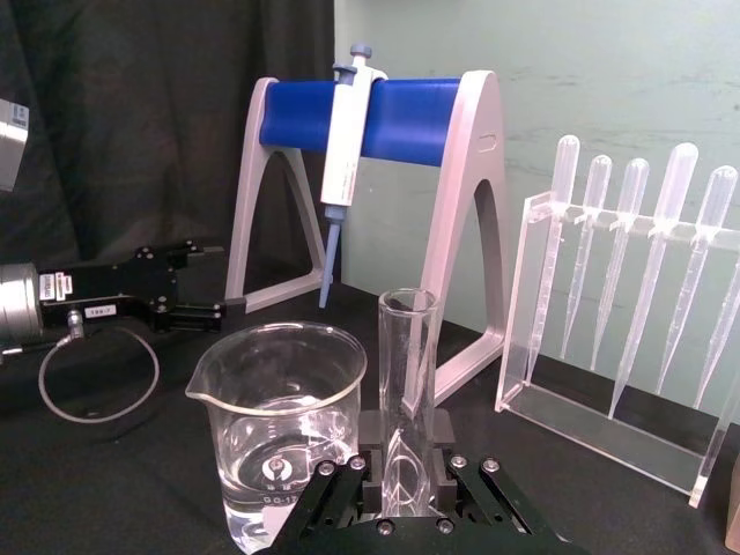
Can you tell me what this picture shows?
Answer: A robot gripper holds a clear glass tube beside a beaker of clear liquid on a dark surface, with a pipette hanging on a stand, a rack of plastic droppers and another robotic gripper nearby.
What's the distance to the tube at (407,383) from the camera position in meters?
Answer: 0.133
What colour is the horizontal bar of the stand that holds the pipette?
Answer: The bar is blue.
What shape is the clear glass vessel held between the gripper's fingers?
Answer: It is a tall, narrow cylinder.
